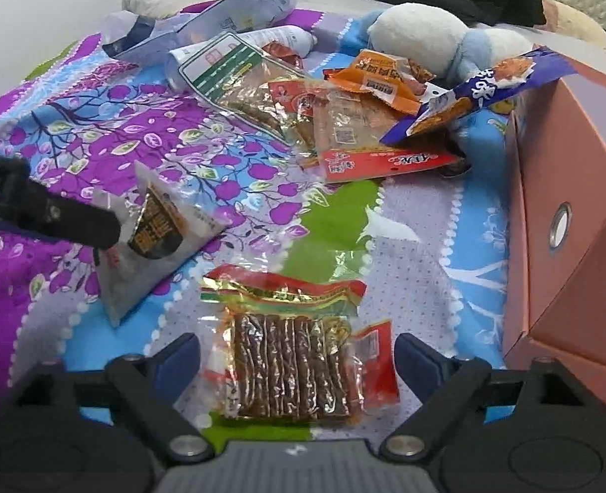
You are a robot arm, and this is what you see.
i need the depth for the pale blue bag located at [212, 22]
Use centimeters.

Roughly 39.4 centimeters.

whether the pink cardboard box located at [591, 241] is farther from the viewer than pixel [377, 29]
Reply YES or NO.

NO.

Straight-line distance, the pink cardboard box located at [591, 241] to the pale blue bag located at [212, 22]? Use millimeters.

Roughly 455 millimeters.

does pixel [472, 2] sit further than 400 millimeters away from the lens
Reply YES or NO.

YES.

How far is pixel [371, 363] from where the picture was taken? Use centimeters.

Roughly 15.2 centimeters.

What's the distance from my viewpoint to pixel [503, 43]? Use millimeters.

Roughly 351 millimeters.

